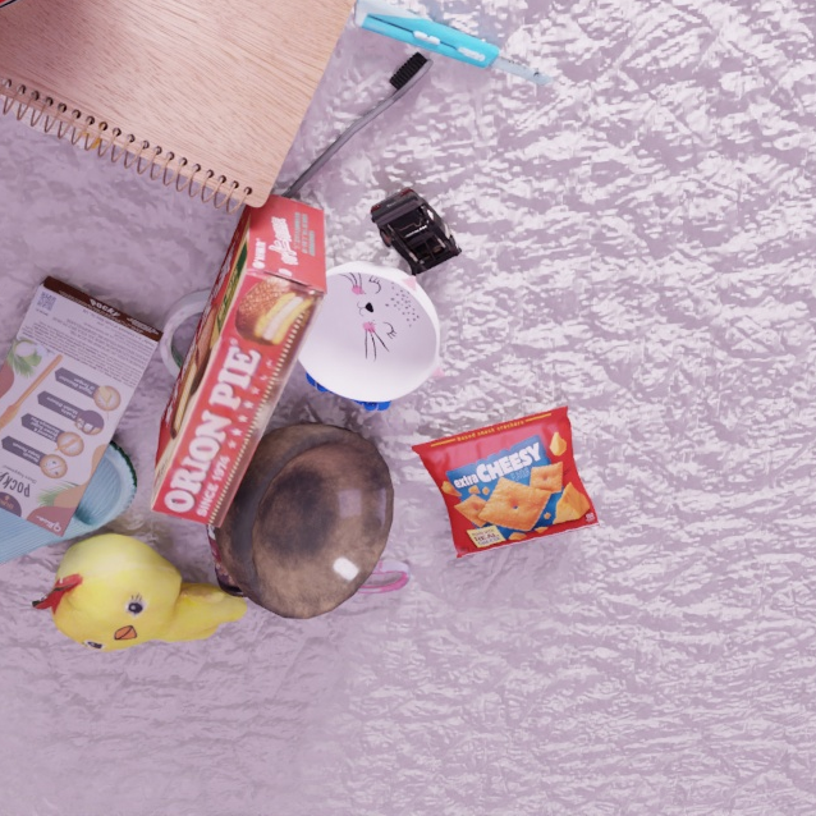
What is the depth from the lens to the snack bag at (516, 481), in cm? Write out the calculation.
Edge pixels: (413, 450), (567, 410)
Real span across the view: about 13.7 cm
Apparent span = sqrt((567 - 413)^2 + (450 - 410)^2) = 159 px
Focal length: about 1170 px
Distance from the camera = focal length * real span / apparent span = 1170 * 13.7 / 159 = 100.8 cm
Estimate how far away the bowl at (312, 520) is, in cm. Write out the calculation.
Edge pixels: (305, 423), (303, 618)
Real span across the view: about 16.3 cm
Apparent span = sqrt((305 - 303)^2 + (618 - 423)^2) = 195 px
Distance from the camera = focal length * real span / apparent span = 1170 * 16.3 / 195 = 97.8 cm
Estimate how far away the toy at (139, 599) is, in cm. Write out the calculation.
Edge pixels: (65, 552), (211, 636)
Real span across the view: about 15.6 cm
Apparent span = sqrt((211 - 65)^2 + (636 - 552)^2) = 168 px
Distance from the camera = focal length * real span / apparent span = 1170 * 15.6 / 168 = 108.6 cm
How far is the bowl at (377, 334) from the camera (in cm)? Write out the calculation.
Edge pixels: (399, 270), (353, 400)
Real span across the view: about 10.5 cm
Apparent span = sqrt((399 - 353)^2 + (400 - 270)^2) = 138 px
Distance from the camera = focal length * real span / apparent span = 1170 * 10.5 / 138 = 89.0 cm
